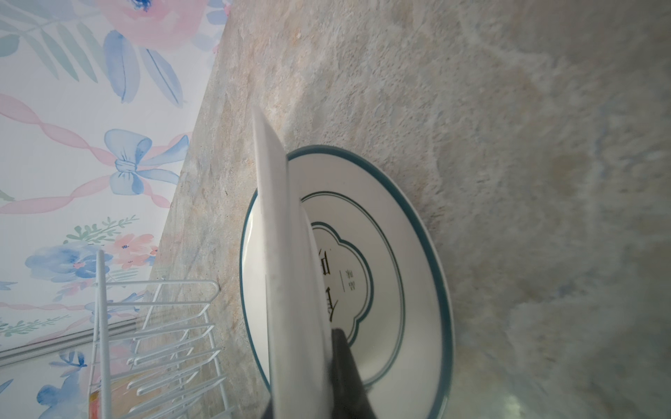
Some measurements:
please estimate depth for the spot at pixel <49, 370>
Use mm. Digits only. 681
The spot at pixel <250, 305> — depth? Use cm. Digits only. 20.4
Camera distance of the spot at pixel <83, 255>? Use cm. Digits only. 52.3
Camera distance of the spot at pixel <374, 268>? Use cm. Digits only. 13.0
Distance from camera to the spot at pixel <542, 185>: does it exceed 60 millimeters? Yes.
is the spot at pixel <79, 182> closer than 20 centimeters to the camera No.
